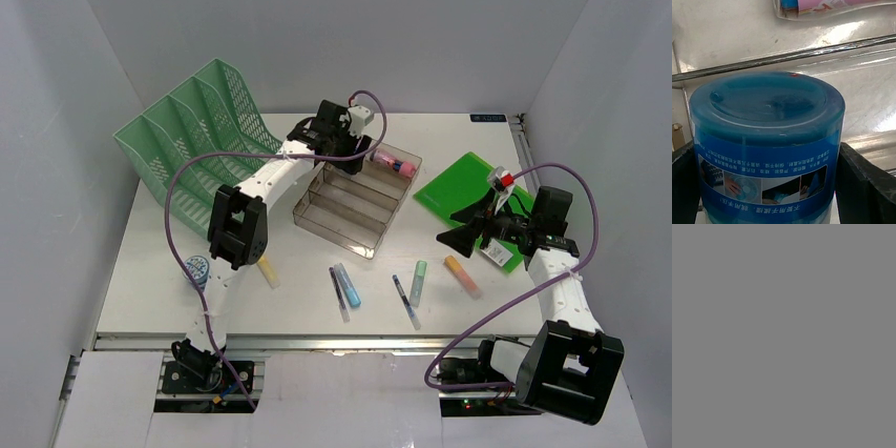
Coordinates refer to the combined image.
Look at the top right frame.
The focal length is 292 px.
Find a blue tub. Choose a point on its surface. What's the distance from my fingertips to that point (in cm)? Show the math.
Where the fingertips would meet: at (769, 148), depth ≈ 14.9 cm
Blue tub: at (767, 158), depth ≈ 9.8 cm
Ahead = object depth − fingertip depth = 9.8 − 14.9 = -5.1 cm
Right of the fingertips ≈ 0.1 cm
Down from the fingertips ≈ -0.2 cm
Distance = √(ahead² + right² + down²) = √((-5.1)² + 0.1² + (-0.2)²) = 5.1 cm
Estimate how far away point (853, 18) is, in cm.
22.8
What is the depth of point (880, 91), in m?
0.233
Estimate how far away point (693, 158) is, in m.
0.125
